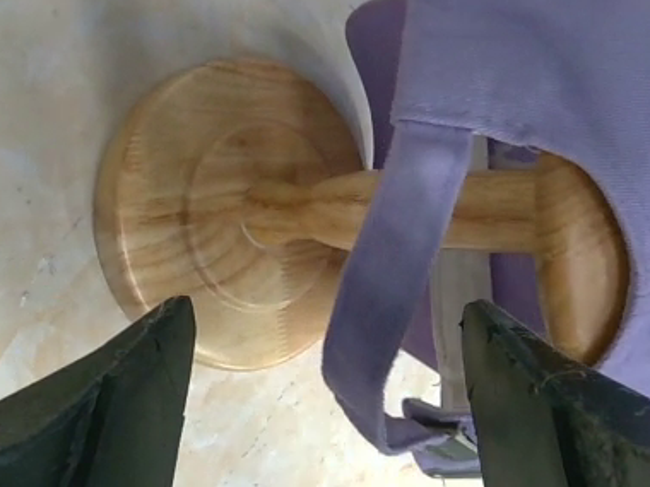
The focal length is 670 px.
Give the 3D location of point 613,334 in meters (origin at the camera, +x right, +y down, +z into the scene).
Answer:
(0.066, 0.021, 0.154)

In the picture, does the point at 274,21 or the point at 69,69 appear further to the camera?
the point at 274,21

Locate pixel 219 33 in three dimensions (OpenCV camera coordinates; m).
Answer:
(-0.053, -0.106, 0.333)

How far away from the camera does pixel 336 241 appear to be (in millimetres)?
279

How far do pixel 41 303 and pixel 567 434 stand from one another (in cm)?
24.5

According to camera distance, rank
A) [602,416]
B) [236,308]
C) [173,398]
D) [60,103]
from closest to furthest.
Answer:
[602,416] < [173,398] < [60,103] < [236,308]

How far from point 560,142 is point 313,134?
8.28 inches

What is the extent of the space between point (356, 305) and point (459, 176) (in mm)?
35

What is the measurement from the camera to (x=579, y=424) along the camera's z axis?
0.082 meters

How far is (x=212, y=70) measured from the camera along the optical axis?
12.13 inches

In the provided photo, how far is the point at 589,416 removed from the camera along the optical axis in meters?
0.083

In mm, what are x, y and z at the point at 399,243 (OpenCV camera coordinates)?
(15, 0, 140)

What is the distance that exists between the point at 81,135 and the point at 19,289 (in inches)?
2.75

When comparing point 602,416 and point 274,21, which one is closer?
point 602,416

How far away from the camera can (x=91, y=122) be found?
290mm

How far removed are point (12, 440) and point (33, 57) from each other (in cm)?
23.6

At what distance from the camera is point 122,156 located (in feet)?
0.933

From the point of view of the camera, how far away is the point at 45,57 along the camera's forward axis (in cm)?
27.5

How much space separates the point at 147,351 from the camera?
0.373 feet

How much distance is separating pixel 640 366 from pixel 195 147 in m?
0.207

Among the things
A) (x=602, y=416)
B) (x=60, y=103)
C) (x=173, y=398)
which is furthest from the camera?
(x=60, y=103)

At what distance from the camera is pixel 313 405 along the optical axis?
15.16 inches

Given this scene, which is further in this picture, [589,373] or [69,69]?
[69,69]
